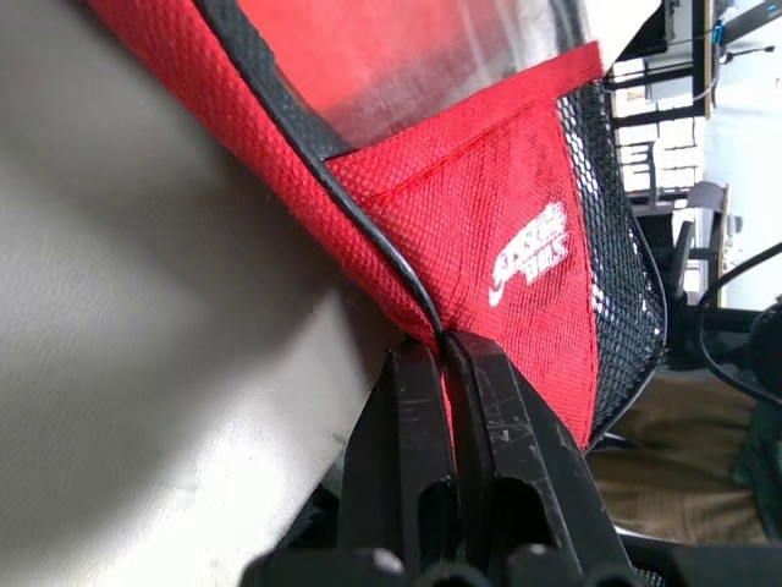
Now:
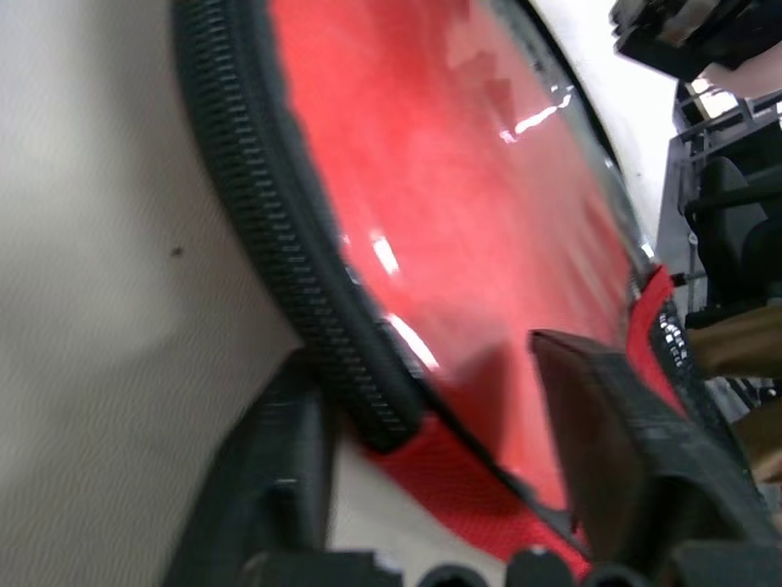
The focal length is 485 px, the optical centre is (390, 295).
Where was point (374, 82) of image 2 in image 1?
out of view
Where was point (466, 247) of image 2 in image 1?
out of view
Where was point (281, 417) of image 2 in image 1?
on the gripper
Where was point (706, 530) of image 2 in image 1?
on the gripper
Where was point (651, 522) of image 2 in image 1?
on the gripper
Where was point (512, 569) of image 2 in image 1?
on the gripper
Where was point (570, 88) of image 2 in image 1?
out of view
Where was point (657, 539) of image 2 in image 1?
on the gripper
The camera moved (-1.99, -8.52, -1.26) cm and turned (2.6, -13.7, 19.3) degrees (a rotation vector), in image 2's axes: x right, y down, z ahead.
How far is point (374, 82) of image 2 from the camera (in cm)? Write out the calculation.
Same point in image 1: out of view, so can't triangulate
Depth by eye: about 11.0 cm
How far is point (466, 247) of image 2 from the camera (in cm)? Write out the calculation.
Same point in image 1: out of view, so can't triangulate
Depth by eye: about 11.6 cm
